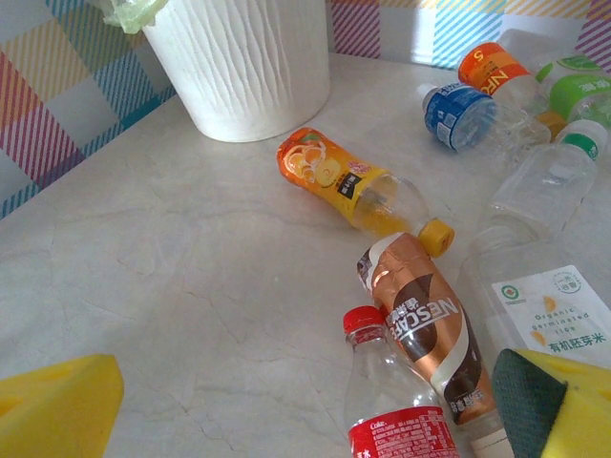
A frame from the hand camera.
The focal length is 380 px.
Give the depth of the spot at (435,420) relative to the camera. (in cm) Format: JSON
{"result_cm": 21.3}
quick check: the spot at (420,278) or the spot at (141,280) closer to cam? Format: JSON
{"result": "spot at (420,278)"}
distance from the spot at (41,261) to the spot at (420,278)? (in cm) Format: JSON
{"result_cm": 43.7}
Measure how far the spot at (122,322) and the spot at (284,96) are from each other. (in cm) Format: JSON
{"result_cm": 32.4}
